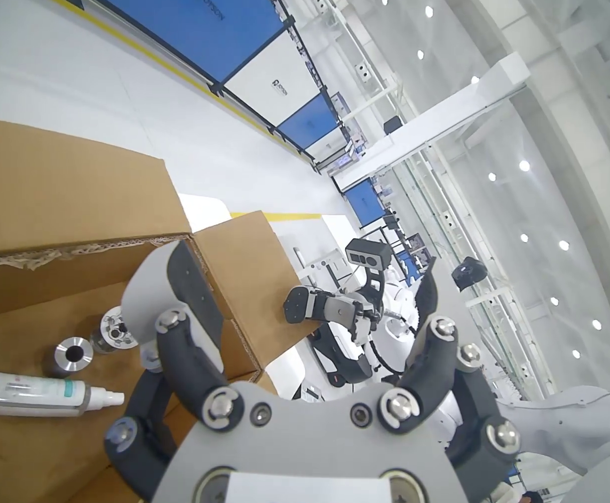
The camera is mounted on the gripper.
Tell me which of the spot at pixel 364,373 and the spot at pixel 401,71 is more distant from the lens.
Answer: The spot at pixel 401,71.
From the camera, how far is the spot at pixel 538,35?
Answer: 3.15 m.
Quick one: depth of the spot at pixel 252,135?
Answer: 3.07 m.
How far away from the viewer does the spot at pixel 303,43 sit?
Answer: 2.56 m.
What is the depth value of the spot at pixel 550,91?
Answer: 3.28 m.
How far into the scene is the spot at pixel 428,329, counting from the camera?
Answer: 0.08 m.
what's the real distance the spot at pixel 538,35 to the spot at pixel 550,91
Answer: 0.97 m.
